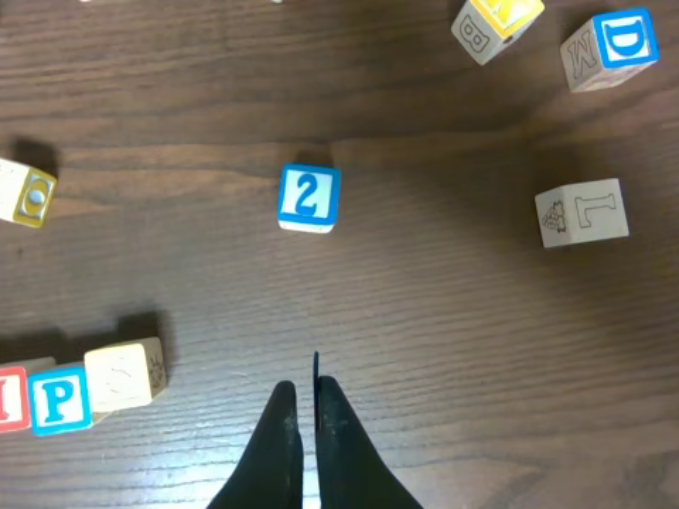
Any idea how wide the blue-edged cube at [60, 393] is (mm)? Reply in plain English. Width-wise, the blue-edged cube at [60, 393] comes in at 29 millimetres.
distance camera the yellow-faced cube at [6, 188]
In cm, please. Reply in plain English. The estimated depth of the yellow-faced cube at [6, 188] from the camera is 23.2 centimetres.
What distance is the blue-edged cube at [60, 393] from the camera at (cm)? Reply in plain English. Relative to the camera, the blue-edged cube at [60, 393] sits at a depth of 22.2 centimetres.
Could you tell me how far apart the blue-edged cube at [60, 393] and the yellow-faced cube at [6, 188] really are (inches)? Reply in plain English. As the crow flies, the blue-edged cube at [60, 393] to the yellow-faced cube at [6, 188] is 4.2 inches.
